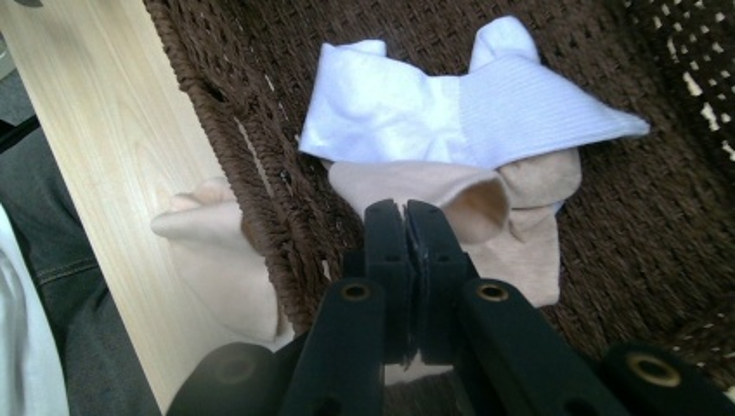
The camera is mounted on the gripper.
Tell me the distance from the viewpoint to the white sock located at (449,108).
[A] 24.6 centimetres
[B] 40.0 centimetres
A

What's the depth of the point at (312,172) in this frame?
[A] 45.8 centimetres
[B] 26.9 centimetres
B

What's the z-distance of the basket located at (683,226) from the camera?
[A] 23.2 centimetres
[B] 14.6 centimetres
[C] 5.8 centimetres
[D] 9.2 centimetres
A

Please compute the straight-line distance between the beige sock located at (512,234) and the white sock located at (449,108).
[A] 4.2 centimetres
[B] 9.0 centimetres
B

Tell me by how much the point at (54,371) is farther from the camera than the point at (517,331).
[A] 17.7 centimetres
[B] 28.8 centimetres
B

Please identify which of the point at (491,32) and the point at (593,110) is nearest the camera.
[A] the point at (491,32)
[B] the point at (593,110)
B

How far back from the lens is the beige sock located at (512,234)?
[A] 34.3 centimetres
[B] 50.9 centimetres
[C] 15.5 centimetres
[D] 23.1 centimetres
D

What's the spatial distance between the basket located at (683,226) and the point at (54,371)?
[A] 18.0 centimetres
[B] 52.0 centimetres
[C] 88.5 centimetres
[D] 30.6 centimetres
B

